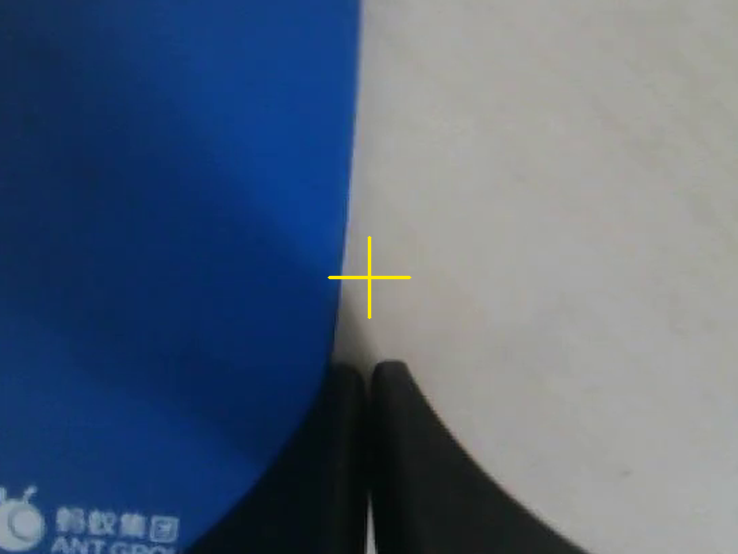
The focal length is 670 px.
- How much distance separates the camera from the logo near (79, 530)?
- Approximately 115 mm
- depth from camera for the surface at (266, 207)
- Approximately 107 mm
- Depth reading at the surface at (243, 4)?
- Approximately 99 mm
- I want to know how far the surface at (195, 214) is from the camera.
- Approximately 106 mm
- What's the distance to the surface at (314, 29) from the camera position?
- Approximately 102 mm
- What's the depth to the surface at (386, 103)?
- Approximately 110 mm
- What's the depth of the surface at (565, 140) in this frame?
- Approximately 112 mm
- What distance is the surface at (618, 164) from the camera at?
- Approximately 113 mm
